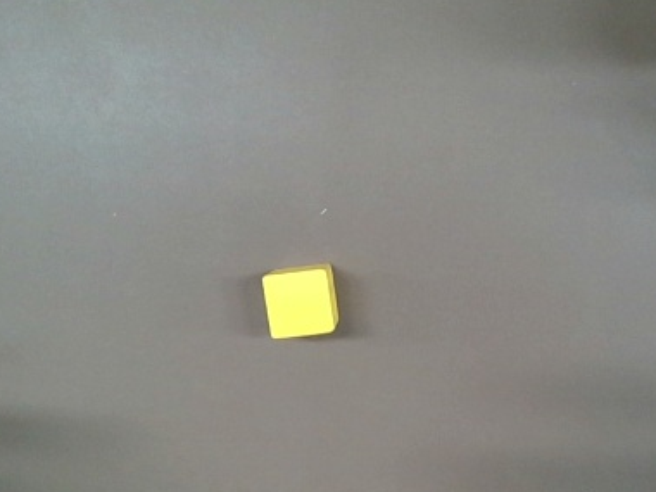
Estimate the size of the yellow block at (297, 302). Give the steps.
Physical size ≈ 5.4 cm
Opposite edges: (266, 307), (336, 297)
Size in the image = √((336 - 266)² + (307 - 297)²) = 71 px
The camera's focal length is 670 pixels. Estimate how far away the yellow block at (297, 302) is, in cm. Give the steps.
Distance = focal length · physical size / size in the image = 670 · 5.4 / 71 = 51.0 cm
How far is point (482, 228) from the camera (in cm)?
53.9
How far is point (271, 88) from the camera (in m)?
0.53
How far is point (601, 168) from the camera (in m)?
0.53
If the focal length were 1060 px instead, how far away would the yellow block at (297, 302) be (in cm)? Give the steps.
Distance = focal length · physical size / size in the image = 1060 · 5.4 / 71 = 80.6 cm
